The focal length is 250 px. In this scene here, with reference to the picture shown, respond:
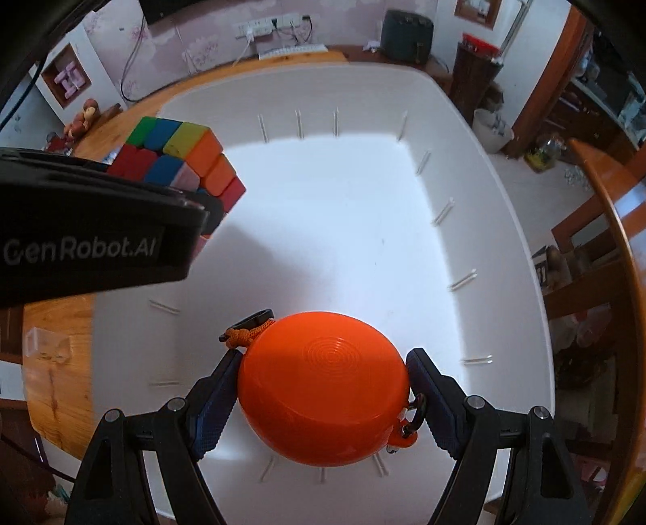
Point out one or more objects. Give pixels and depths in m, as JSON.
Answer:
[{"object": "round orange case", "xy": [323, 388], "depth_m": 0.088}, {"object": "cube", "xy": [178, 162], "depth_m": 0.079}]

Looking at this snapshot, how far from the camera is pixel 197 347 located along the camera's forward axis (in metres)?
0.168

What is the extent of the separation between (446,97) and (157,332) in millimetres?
284

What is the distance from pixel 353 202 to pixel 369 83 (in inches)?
4.73

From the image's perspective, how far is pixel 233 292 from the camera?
18.0 centimetres

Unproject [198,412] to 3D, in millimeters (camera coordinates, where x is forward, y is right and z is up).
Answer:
(67, -43, -42)

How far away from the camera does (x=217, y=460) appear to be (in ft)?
0.456

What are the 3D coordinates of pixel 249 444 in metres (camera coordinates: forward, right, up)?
(0.147, -0.056, -0.114)

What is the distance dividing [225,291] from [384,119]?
0.224 metres

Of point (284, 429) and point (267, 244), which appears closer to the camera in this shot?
point (284, 429)

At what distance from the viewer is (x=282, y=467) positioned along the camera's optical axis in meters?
0.136

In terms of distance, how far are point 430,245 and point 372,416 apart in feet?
0.495

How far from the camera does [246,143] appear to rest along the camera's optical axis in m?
0.223

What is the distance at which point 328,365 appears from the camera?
0.095m

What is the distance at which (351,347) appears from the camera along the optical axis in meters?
0.103

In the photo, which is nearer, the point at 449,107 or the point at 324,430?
the point at 324,430

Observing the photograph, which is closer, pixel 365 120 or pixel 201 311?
pixel 201 311

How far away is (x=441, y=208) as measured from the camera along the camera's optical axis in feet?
0.596
